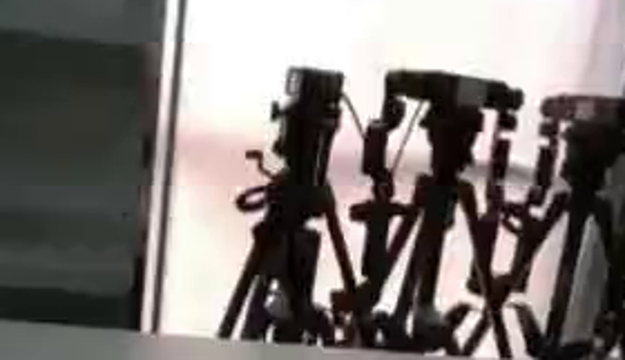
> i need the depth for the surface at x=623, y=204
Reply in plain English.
Estimated at 4.1 feet.
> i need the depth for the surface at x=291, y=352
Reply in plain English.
Estimated at 2.2 feet.
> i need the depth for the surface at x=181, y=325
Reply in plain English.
Estimated at 5.2 feet.
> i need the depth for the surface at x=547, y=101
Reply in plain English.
Estimated at 4.9 feet.
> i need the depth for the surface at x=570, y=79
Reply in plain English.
Estimated at 5.9 feet.
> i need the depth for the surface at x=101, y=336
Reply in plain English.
Estimated at 2.1 feet.
